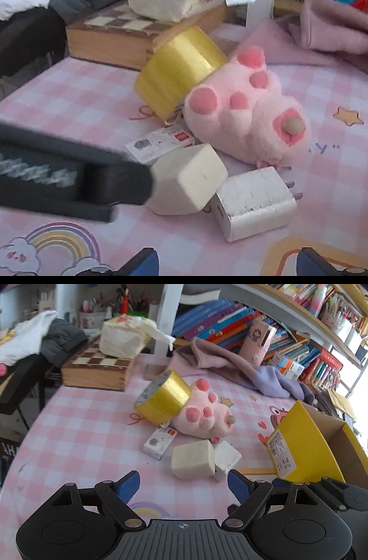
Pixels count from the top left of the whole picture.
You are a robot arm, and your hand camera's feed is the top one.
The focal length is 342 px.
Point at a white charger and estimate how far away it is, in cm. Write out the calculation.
Pixel: (254, 202)
Edges: (243, 172), (262, 233)
Size in the image = √((262 - 243)² + (233 - 172)²) = 64 px
Actual size ≈ 4.5 cm
Depth = focal length · actual size / size in the image = 342 · 4.5 / 64 = 24.0 cm
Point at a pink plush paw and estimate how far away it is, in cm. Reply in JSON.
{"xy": [247, 113], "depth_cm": 25.4}
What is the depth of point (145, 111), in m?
0.344
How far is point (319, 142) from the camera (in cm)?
32.7
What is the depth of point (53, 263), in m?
0.213
